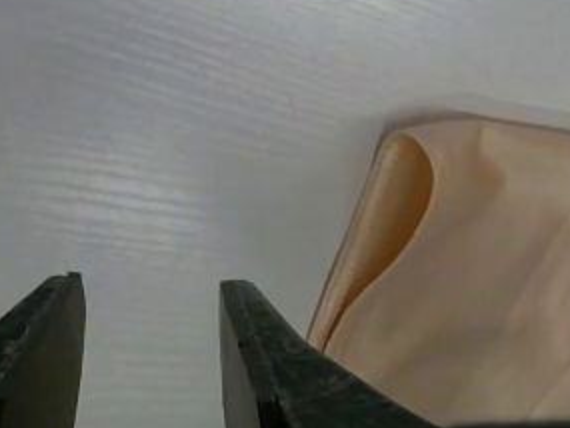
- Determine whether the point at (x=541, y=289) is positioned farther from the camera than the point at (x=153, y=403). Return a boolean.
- true
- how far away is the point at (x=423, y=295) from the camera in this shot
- 30.7 cm
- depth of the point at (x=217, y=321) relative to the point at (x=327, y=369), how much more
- 17.4 cm
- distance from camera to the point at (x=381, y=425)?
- 8.0 cm
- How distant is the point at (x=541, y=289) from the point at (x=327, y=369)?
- 25.8 cm
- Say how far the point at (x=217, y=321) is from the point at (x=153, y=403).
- 3.8 cm
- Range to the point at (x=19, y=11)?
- 20.1 cm
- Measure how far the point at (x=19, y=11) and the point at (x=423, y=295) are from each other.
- 18.3 cm
